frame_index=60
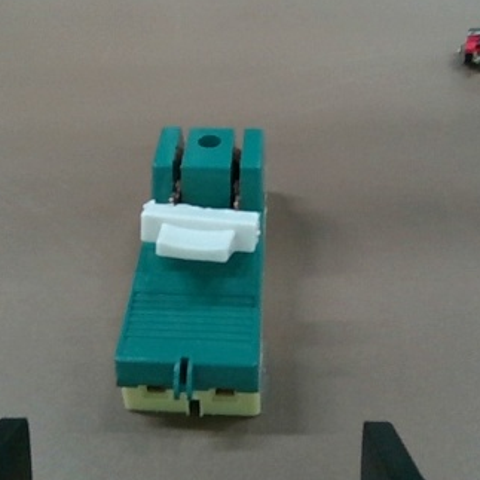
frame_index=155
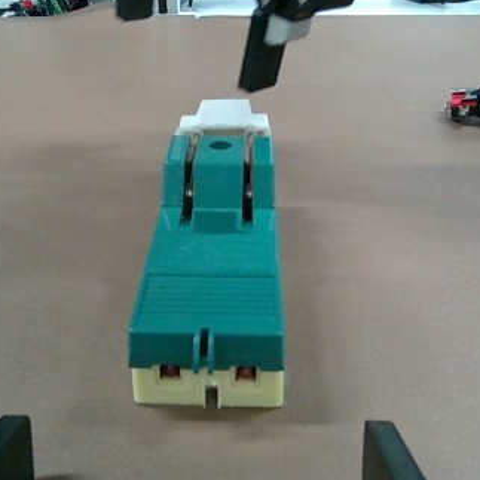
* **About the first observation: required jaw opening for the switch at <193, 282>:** 1.7 inches
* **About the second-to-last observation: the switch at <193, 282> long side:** 4.2 inches
